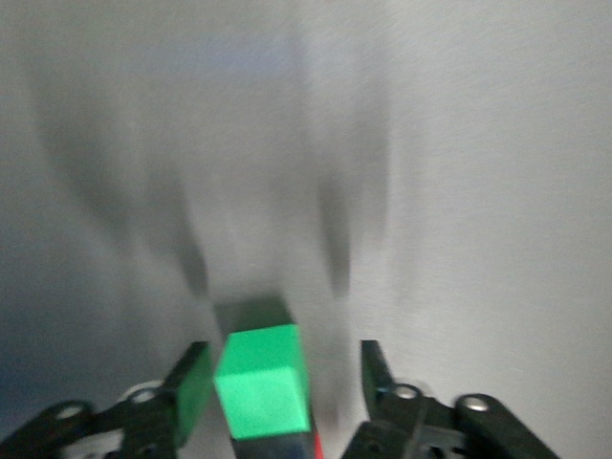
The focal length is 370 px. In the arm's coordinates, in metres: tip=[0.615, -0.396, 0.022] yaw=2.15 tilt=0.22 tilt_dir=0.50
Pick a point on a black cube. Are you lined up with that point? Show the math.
Black cube: at (276, 446)
Where the gripper would land: (285, 373)
Gap right in the picture ≈ -0.003 m
Gap up in the picture ≈ -0.019 m
Picture right, in the arm's axes = (cos(yaw), sin(yaw)) = (cos(2.15), sin(2.15)) = (-0.547, 0.837)
Picture up, in the arm's axes = (-sin(yaw), cos(yaw)) = (-0.837, -0.547)
Move = gap right * picture right + gap up * picture up = -0.003 * (-0.547, 0.837) + (-0.019) * (-0.837, -0.547) = (0.018, 0.008) m
New position = tip + move = (0.615, -0.396) + (0.018, 0.008) = (0.633, -0.388) m
Length of the move = sqrt(0.018^2 + 0.008^2) = 0.01970 m
Lined up (within 0.02 m)? 0.01970 < 0.02, so yes
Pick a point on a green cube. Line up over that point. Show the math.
Green cube: at (259, 382)
Where the gripper would land: (285, 373)
Gap right in the picture ≈ -0.008 m
Gap up in the picture ≈ 0.011 m, ignoring height (the point only appears below the landing spot because of the viewpoint)
Picture right, in the arm's axes = (cos(yaw), sin(yaw)) = (cos(2.15), sin(2.15)) = (-0.547, 0.837)
Picture up, in the arm's axes = (-sin(yaw), cos(yaw)) = (-0.837, -0.547)
Move = gap right * picture right + gap up * picture up = -0.008 * (-0.547, 0.837) + 0.011 * (-0.837, -0.547) = (-0.005, -0.013) m
New position = tip + move = (0.615, -0.396) + (-0.005, -0.013) = (0.610, -0.409) m
Length of the move = sqrt((-0.005)^2 + (-0.013)^2) = 0.014 m
Lined up before moving (within 0.02 m)? 0.014 < 0.02, so yes
